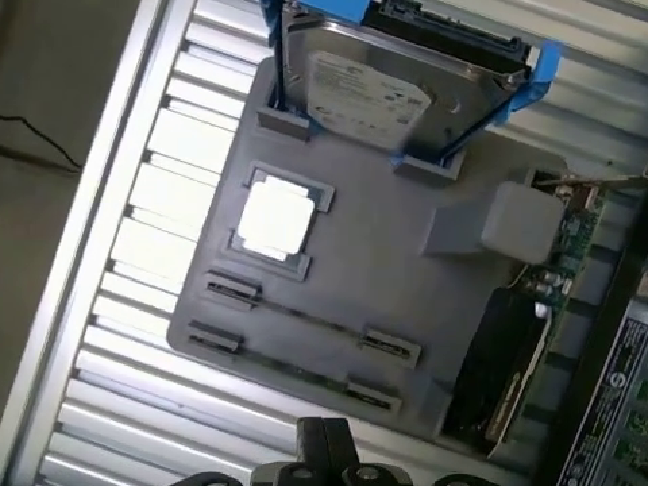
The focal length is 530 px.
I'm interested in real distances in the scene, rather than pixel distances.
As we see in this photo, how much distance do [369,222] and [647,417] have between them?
206 millimetres

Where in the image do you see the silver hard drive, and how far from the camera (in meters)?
[392, 80], 0.244 meters

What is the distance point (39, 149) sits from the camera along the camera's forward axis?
1187 millimetres

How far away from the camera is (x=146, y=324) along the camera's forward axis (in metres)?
0.36

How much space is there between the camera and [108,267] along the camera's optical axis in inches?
14.19

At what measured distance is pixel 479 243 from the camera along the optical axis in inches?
8.99

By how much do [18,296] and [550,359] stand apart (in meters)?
1.19

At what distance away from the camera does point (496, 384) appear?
29.5 centimetres

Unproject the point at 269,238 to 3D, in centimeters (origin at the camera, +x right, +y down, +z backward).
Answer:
(-3.6, -0.3, -34.2)

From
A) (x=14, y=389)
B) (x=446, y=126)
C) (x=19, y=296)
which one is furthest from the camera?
(x=19, y=296)

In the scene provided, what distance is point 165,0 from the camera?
1.213 ft

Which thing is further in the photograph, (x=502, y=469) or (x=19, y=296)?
(x=19, y=296)

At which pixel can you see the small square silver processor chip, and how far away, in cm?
[277,218], 34.2 cm

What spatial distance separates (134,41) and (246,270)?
17.6cm

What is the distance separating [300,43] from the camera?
0.24 meters

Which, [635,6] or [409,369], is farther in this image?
[635,6]

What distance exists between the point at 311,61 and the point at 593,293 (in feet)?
0.83

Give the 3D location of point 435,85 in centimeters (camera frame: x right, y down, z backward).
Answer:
(4.7, -6.7, -23.5)

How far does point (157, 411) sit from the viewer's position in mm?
358

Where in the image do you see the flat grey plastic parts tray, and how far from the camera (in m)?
(392, 267), 0.358 m
